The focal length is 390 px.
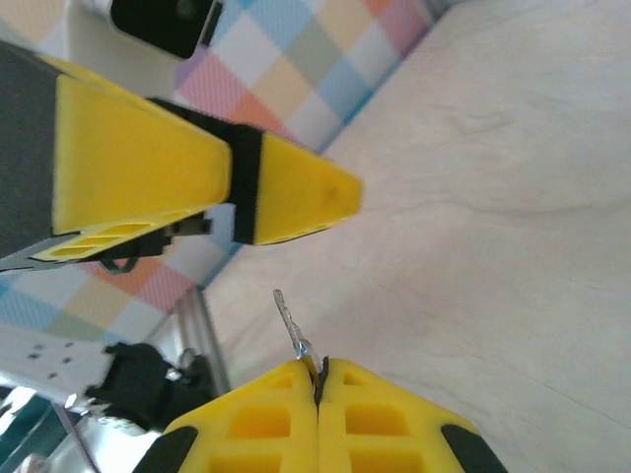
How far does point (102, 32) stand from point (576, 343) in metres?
0.336

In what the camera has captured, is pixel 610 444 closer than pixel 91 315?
Yes

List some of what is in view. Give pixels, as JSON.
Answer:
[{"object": "key", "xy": [287, 315]}]

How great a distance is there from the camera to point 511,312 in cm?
31.3

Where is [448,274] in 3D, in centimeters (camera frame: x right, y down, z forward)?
(13.3, 3.6, 37.6)

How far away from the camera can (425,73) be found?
63.1 cm

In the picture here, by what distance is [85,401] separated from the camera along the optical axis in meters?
0.393

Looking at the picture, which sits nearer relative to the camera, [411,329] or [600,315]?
[600,315]

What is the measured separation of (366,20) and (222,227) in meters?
0.476

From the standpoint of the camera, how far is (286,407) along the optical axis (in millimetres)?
71

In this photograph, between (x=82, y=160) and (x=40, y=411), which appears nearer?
(x=82, y=160)

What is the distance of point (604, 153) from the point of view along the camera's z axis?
33.6cm

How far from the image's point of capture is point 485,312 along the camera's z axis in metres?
0.327

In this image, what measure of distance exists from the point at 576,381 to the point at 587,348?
2.5 cm

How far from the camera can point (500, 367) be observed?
294mm

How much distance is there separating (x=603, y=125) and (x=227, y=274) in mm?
571

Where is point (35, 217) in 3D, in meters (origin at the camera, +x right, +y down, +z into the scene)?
(-0.060, -0.004, 0.083)

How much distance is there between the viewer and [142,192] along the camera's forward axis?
87 millimetres
